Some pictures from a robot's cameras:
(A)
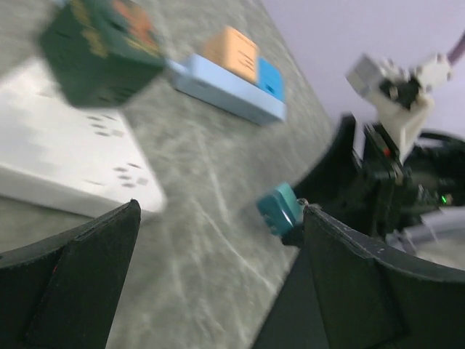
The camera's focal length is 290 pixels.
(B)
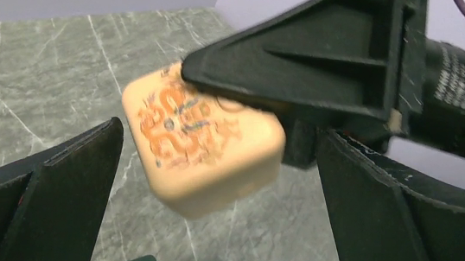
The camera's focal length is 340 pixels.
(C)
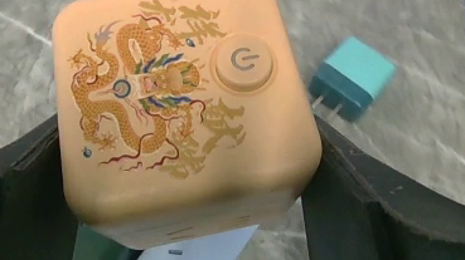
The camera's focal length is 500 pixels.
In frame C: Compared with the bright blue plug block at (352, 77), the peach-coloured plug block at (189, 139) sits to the left in the photo.
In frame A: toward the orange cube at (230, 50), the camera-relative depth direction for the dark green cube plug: farther
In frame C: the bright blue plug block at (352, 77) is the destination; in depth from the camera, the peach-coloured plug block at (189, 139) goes farther
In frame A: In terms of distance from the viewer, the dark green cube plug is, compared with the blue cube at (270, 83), closer.
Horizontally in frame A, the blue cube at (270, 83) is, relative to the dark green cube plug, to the right.
